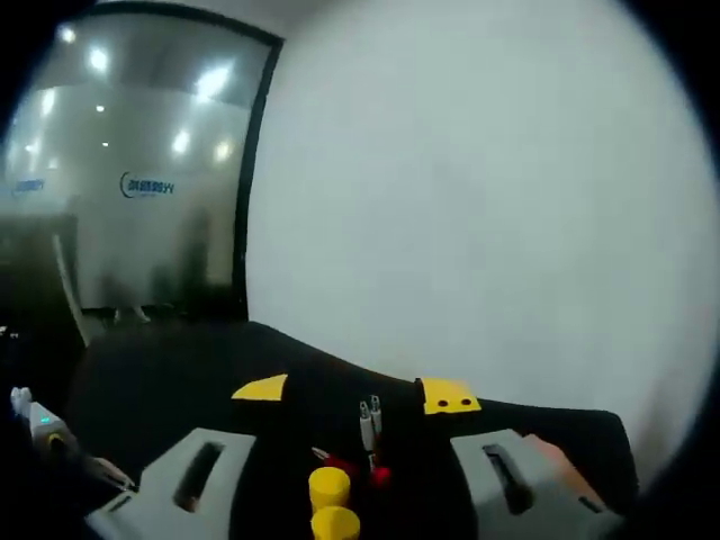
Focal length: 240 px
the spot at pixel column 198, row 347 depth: 21.4 in
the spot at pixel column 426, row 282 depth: 17.5 in
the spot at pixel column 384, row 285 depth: 19.9 in
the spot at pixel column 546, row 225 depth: 11.7 in
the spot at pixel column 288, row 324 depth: 29.0 in
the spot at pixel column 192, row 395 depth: 12.6 in
